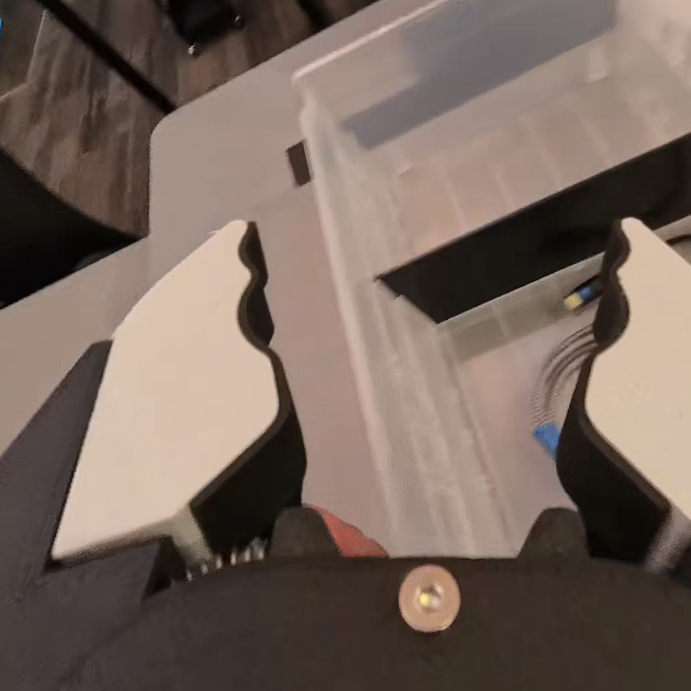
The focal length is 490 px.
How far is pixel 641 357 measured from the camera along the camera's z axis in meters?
0.075

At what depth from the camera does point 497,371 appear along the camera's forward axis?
0.891ft

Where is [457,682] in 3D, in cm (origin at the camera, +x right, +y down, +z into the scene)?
(1.1, 2.9, 4.8)

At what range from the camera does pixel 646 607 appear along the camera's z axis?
0.049 meters

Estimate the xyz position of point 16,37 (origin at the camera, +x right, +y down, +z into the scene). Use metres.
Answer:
(-1.896, -1.852, 3.011)

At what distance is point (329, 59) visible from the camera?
27.4cm

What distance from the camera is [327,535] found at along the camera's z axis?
64 mm

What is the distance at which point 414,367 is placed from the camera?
0.242 metres

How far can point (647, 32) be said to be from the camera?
23.4cm

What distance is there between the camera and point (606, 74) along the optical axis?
29.0cm

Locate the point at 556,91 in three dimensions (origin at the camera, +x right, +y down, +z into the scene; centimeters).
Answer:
(15.3, -18.3, 30.6)

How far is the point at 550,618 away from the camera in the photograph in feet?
0.165
